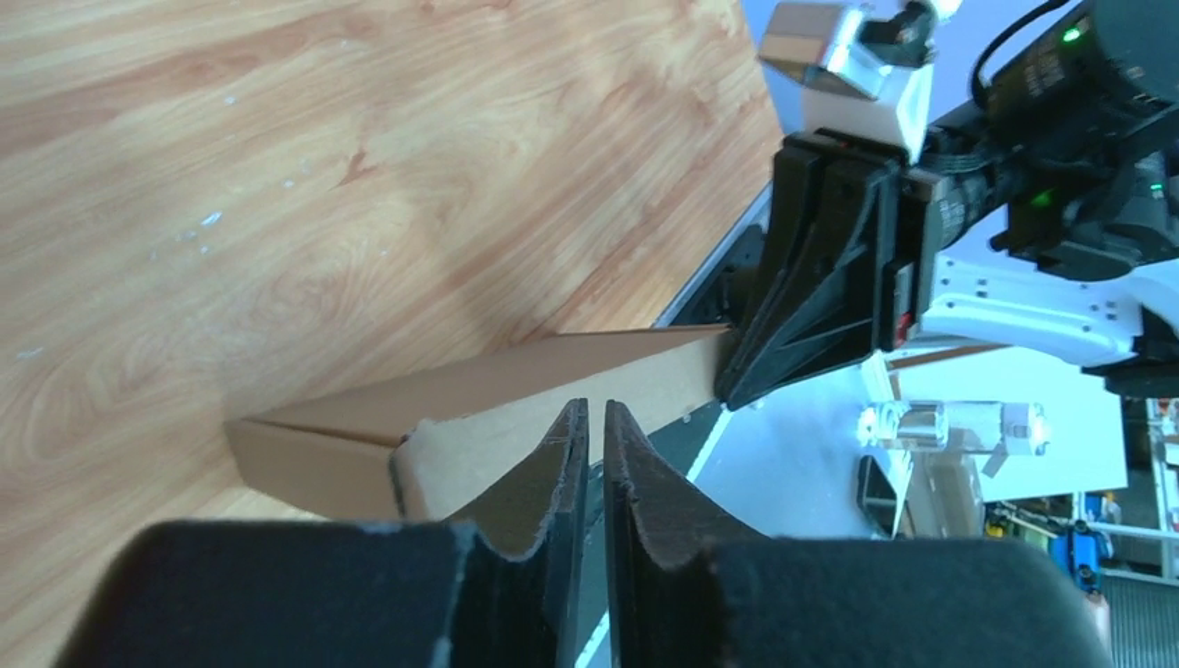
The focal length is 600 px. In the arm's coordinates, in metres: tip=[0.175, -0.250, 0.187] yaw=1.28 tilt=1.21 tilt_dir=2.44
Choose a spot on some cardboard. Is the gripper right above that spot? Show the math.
Cardboard: at (387, 451)
Spot straight below the gripper: (474, 411)
Error right in the picture: about -0.027 m
Error up in the picture: about -0.011 m
Picture right, in the arm's axes = (cos(yaw), sin(yaw)) = (cos(1.28), sin(1.28)) = (0.287, 0.958)
Picture up, in the arm's axes = (-sin(yaw), cos(yaw)) = (-0.958, 0.287)
Move = error right * picture right + error up * picture up = -0.027 * (0.287, 0.958) + (-0.011) * (-0.958, 0.287) = (0.003, -0.029) m
New position = tip + move = (0.175, -0.250) + (0.003, -0.029) = (0.178, -0.279) m
Distance to move = sqrt(0.003^2 + (-0.029)^2) = 0.029 m
Lined up (within 0.02 m)? 0.029 >= 0.02, so no
